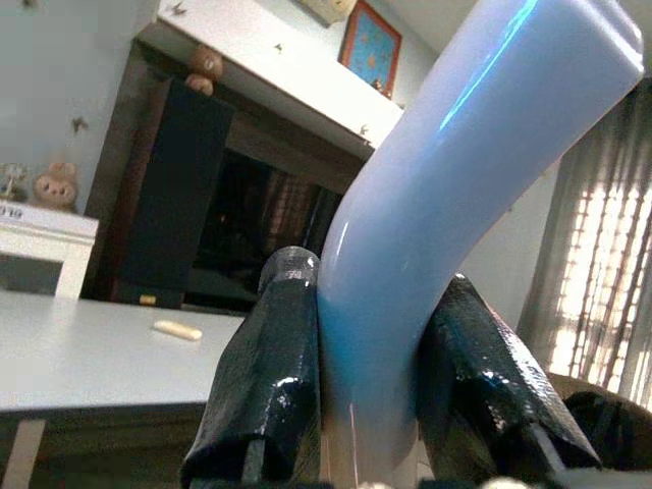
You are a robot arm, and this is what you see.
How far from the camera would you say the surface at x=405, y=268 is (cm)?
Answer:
6.4 cm
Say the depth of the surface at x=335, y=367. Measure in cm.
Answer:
7.1 cm
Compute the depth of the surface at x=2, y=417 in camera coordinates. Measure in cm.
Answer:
53.8 cm
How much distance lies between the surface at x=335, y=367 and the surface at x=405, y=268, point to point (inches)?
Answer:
0.9 in
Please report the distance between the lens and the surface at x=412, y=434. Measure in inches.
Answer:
2.9 in
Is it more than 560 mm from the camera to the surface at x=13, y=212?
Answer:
yes
